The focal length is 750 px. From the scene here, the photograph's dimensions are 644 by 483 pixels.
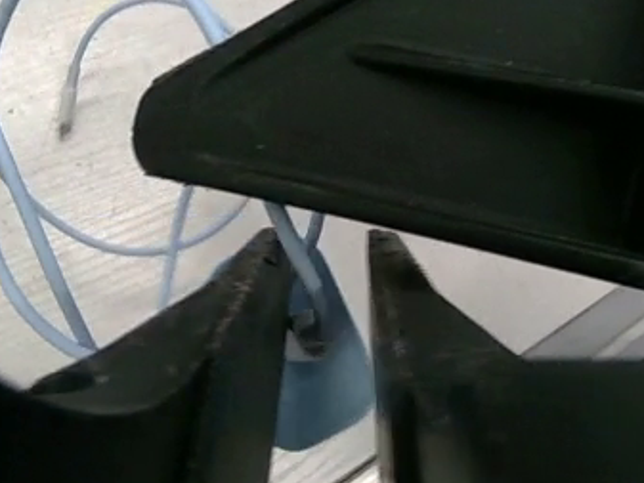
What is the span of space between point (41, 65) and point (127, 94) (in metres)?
0.04

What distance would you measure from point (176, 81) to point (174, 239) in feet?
0.65

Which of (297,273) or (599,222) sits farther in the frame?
(297,273)

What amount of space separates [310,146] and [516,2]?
0.04m

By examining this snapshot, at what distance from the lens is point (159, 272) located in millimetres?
316

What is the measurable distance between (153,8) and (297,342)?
0.24m

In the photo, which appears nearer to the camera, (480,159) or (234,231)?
(480,159)

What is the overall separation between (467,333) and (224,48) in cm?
5.3

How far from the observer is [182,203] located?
32.1 centimetres

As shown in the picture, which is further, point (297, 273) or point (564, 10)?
point (297, 273)

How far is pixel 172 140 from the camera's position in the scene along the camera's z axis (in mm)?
111

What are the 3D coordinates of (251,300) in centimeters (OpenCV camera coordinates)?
(-1.1, 0.9, 11.6)

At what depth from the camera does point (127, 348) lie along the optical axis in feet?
0.30

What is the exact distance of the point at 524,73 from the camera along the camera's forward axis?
10.2 cm

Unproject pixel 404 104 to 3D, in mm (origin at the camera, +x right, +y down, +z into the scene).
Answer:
(12, -20, 109)

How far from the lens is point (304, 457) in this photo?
1.054 ft

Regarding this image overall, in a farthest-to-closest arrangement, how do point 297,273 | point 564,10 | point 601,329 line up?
point 601,329
point 297,273
point 564,10

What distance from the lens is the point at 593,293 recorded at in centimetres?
38.7

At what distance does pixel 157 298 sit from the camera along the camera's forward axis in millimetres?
107

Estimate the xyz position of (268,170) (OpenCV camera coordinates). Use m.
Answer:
(-0.008, -0.011, 0.111)

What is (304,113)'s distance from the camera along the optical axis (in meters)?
0.11

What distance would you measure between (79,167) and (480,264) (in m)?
0.19

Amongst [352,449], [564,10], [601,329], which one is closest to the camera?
[564,10]
